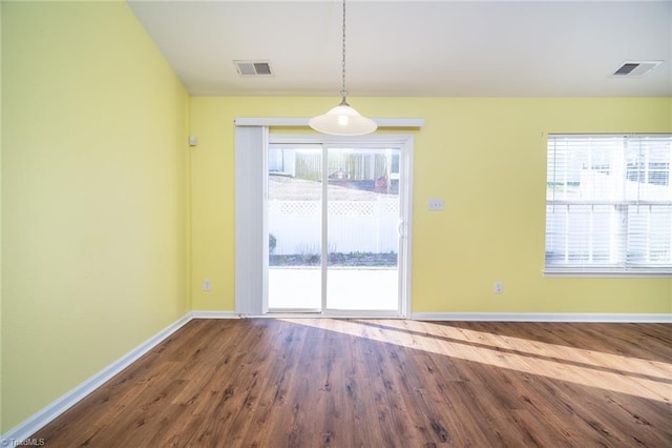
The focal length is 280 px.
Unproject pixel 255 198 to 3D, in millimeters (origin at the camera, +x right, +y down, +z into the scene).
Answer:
(-899, -288, 3086)

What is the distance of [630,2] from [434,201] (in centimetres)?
213

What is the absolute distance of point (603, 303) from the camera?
309 centimetres

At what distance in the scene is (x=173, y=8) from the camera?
2219mm

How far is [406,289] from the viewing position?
3.12m

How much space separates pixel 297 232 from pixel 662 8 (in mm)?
3696

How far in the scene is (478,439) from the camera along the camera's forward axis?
148 cm

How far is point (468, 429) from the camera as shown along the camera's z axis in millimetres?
1549

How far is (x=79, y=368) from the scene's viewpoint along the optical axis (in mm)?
1772

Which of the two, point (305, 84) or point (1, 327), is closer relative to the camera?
point (1, 327)

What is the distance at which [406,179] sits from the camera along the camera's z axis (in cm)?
308

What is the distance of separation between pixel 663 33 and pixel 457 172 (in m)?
1.93

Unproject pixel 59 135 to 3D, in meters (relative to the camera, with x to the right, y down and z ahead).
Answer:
(-1.63, -0.52, 1.63)

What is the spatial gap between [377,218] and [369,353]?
57.4 inches

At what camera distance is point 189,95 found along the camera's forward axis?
3.06m

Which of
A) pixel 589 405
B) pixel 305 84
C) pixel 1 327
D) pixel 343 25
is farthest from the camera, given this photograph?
pixel 305 84

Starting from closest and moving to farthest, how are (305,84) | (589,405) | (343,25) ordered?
(589,405), (343,25), (305,84)

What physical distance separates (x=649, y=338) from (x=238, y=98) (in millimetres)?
4843

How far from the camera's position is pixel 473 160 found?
121 inches

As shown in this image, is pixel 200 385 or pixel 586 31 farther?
pixel 586 31

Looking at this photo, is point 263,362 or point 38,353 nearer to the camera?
point 38,353

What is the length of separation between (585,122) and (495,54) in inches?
56.9

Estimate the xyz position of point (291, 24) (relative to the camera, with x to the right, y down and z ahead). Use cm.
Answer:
(-38, -167, 232)
